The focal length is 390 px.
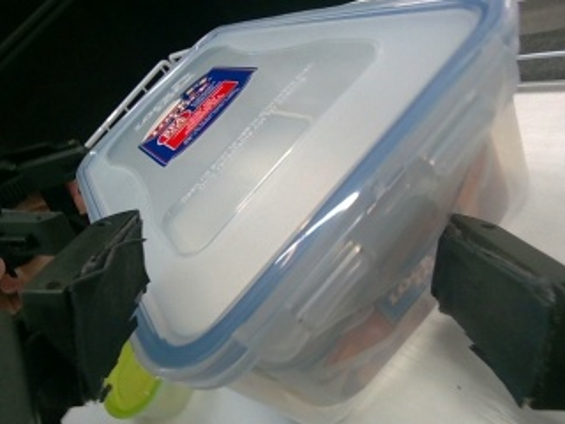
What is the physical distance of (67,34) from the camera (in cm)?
103.6

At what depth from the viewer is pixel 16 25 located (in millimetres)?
955

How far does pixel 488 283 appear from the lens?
8.1 centimetres

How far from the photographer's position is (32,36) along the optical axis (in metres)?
0.950

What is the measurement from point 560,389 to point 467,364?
0.240 m

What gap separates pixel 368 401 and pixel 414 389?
37mm

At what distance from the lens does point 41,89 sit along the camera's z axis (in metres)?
1.031

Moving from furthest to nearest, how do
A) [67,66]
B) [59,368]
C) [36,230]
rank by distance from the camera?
1. [67,66]
2. [36,230]
3. [59,368]

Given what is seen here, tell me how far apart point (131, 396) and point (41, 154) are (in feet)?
0.872

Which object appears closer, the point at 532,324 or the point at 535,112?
the point at 532,324

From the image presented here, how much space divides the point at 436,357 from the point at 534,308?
10.00 inches

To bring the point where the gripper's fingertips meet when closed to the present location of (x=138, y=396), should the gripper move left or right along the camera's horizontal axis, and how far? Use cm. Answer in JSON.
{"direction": "left", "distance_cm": 15.2}

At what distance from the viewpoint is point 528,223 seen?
335 millimetres

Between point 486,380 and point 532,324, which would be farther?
point 486,380

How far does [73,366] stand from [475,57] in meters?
0.153

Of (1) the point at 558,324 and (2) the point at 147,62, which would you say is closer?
(1) the point at 558,324

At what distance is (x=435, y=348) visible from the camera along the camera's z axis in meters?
0.300

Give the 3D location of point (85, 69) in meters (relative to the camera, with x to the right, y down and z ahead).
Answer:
(-0.579, -0.419, 1.087)

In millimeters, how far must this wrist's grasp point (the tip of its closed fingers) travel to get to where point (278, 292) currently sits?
17

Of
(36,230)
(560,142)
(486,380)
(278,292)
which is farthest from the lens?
(560,142)

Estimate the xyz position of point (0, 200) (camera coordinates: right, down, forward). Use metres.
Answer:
(-0.190, -0.008, 0.246)

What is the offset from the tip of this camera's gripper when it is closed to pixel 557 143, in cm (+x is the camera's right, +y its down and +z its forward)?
(24.6, -6.8, 24.8)

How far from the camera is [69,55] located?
1.052 meters

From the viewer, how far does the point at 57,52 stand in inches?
40.56

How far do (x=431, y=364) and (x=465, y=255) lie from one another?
24.3 cm

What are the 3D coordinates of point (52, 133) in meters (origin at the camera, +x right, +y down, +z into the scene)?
(-0.676, -0.231, 1.078)

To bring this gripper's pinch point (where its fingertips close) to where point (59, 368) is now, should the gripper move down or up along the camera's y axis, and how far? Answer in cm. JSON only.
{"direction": "down", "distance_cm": 2.2}
